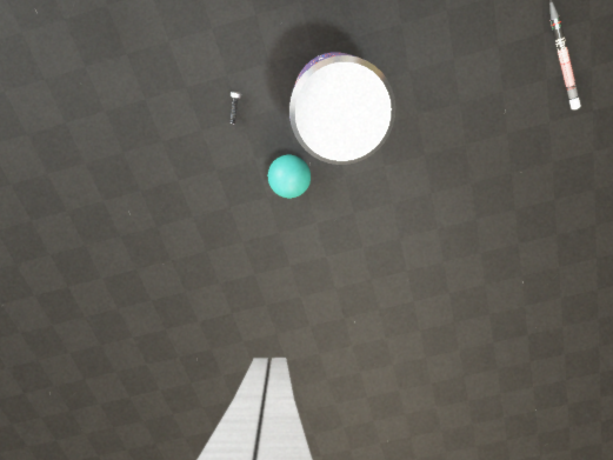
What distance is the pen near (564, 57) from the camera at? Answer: Approx. 0.393 m.
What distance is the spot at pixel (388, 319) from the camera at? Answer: Approx. 0.505 m.
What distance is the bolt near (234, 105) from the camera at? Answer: Approx. 0.412 m.
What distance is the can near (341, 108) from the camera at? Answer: Approx. 0.311 m.
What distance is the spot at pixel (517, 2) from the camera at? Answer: Approx. 0.384 m.
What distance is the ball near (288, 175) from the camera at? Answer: Approx. 0.402 m.
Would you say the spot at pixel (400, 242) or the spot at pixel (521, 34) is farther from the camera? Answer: The spot at pixel (400, 242).
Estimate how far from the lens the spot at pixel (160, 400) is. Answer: Approx. 0.551 m.
